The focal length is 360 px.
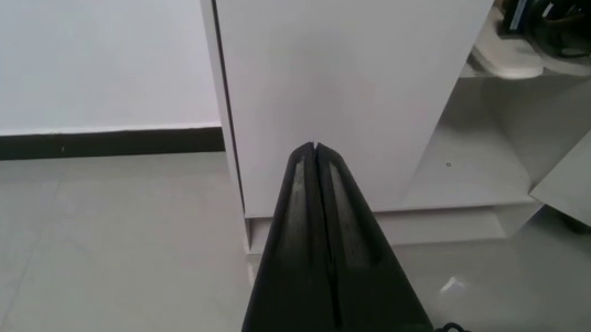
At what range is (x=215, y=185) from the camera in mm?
783

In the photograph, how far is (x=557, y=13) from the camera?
1.419 feet

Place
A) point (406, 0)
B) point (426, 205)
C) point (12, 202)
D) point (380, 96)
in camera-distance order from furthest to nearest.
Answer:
1. point (12, 202)
2. point (426, 205)
3. point (380, 96)
4. point (406, 0)

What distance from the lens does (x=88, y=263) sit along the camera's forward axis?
67.1 cm

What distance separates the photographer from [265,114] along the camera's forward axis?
418 mm

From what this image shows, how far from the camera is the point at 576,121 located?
1.781 ft

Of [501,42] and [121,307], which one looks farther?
[121,307]

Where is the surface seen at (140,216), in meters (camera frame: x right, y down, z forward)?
(-0.325, 0.106, 0.732)

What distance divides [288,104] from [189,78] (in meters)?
0.368

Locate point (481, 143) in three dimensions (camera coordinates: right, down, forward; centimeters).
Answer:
(35.5, -4.2, 69.3)

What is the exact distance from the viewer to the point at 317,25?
0.344m

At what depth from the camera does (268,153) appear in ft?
1.546

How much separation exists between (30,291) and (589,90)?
0.978m

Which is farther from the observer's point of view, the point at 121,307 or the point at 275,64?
the point at 121,307

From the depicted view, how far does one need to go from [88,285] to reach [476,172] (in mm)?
748

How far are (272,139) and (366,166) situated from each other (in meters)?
0.148

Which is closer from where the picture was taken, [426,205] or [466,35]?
[466,35]

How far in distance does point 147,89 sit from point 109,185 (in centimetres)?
23.2

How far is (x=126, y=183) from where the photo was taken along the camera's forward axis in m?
0.774

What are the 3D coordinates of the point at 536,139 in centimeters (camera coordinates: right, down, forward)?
(41.8, -4.6, 62.8)

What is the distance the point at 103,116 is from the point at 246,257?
427 mm

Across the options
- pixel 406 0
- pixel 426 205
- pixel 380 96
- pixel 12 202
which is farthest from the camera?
pixel 12 202

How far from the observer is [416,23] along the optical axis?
0.354 m
